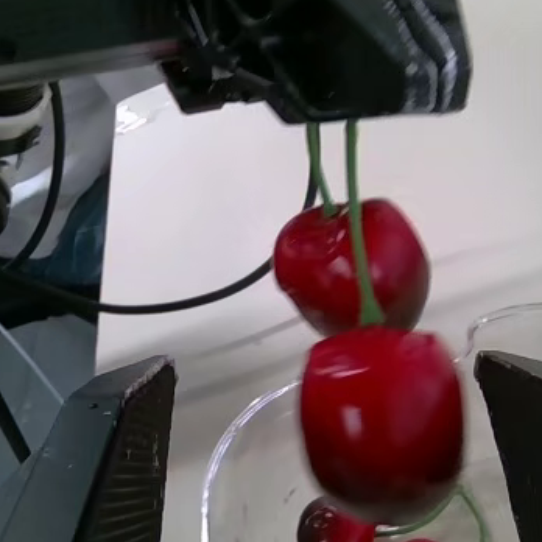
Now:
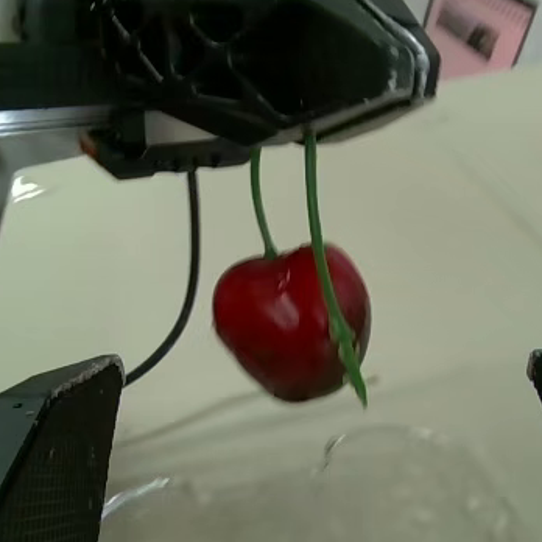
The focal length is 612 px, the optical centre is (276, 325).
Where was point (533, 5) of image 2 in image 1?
out of view
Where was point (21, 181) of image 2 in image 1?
[124, 111]
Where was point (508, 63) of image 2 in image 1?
out of view
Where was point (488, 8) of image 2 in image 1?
out of view
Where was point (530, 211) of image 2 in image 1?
out of view
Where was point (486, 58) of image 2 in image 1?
out of view
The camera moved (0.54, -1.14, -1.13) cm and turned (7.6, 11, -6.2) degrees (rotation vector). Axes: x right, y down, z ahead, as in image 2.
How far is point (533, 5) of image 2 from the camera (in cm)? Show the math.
Match in image 1: out of view, so can't triangulate
Depth ≈ 78.9 cm
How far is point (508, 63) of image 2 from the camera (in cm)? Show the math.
Match in image 1: out of view, so can't triangulate
Depth ≈ 83.2 cm
